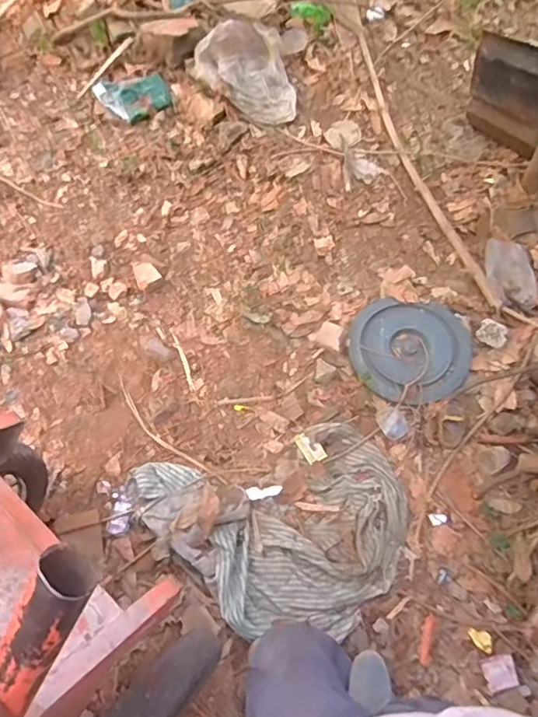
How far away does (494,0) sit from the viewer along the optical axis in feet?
7.678

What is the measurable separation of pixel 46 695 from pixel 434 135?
2.073m

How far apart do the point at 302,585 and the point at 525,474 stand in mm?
661

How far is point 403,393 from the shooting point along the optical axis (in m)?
1.582

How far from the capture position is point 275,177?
192.4 centimetres

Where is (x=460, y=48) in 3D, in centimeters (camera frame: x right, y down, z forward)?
(79.8, -129.0, 221.8)

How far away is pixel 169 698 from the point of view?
897 mm

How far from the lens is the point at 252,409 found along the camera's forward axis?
1.587m

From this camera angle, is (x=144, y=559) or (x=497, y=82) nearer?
(x=144, y=559)

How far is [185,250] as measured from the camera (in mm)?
1812

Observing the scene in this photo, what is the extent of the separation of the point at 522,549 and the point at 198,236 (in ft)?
4.453

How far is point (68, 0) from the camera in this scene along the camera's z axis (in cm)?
217.3

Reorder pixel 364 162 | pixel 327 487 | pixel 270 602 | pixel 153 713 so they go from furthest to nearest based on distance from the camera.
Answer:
pixel 364 162, pixel 327 487, pixel 270 602, pixel 153 713

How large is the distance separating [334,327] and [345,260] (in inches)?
11.00

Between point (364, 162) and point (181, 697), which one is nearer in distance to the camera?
point (181, 697)

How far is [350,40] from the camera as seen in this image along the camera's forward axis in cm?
217.6

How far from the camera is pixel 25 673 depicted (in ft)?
1.163

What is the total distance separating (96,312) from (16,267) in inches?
12.82

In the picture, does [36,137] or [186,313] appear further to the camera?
[36,137]

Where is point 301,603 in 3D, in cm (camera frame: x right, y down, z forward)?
(8.1, 62.0, 134.5)

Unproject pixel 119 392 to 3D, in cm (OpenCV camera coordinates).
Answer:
(-45.4, 10.3, 161.4)

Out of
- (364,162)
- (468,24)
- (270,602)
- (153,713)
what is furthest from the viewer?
(468,24)

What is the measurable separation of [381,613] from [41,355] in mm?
1214
